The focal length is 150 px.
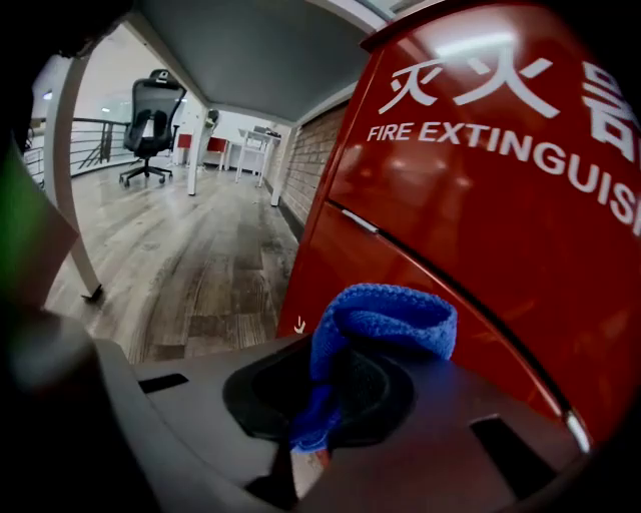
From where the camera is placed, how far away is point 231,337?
0.919 ft

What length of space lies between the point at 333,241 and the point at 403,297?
0.075m

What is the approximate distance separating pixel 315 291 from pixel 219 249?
551mm

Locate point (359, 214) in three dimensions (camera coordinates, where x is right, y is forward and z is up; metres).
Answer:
(0.025, 0.104, 0.030)

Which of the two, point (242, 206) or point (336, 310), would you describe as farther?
point (242, 206)

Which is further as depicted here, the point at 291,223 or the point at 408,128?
the point at 291,223

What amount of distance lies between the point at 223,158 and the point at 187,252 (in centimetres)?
365.0

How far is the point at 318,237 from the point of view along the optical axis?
15.0cm

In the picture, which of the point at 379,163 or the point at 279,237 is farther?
the point at 279,237

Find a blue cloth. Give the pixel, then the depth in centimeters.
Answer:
(386, 316), 7.4 centimeters

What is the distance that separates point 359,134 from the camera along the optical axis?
0.340ft

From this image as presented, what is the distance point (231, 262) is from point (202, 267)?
0.101 m

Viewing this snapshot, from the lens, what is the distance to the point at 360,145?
0.339 ft

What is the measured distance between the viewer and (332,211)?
0.436ft

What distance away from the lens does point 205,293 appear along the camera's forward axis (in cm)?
34.5

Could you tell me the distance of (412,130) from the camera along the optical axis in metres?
0.063

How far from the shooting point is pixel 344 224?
0.383ft

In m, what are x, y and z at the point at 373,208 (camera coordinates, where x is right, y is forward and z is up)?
(0.032, 0.092, 0.031)
